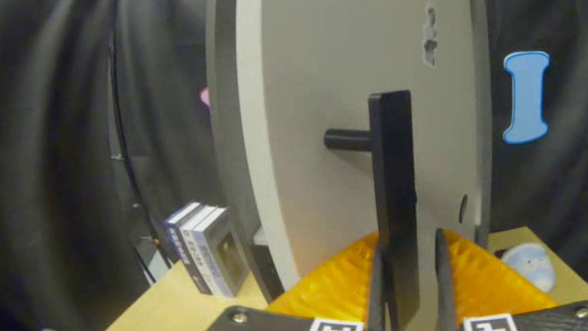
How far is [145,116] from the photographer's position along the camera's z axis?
37.13 inches

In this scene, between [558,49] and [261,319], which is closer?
[261,319]

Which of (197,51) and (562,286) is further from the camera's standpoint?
(197,51)

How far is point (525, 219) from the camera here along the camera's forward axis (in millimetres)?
878

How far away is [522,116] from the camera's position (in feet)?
2.44

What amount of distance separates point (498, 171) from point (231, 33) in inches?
32.58

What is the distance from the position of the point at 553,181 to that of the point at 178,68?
4.022 ft

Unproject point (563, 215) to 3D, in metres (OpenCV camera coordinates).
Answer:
(0.898, 0.259, 0.849)

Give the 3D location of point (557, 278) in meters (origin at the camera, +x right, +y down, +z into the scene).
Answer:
(0.606, 0.379, 0.586)

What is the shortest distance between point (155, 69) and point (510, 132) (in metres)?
1.07

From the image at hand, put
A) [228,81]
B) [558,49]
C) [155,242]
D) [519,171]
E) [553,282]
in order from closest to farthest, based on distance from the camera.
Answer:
[228,81]
[553,282]
[558,49]
[519,171]
[155,242]

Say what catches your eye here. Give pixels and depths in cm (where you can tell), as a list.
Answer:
- small striped box [206,248]: 74.0 cm
- wooden table [151,328]
- pale cabinet door [326,64]

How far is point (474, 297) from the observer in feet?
0.28

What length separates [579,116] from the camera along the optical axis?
699 mm

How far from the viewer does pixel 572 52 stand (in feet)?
2.09

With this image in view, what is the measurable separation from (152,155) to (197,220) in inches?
13.68

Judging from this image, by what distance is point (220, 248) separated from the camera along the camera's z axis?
790mm

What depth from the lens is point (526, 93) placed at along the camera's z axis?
715 mm
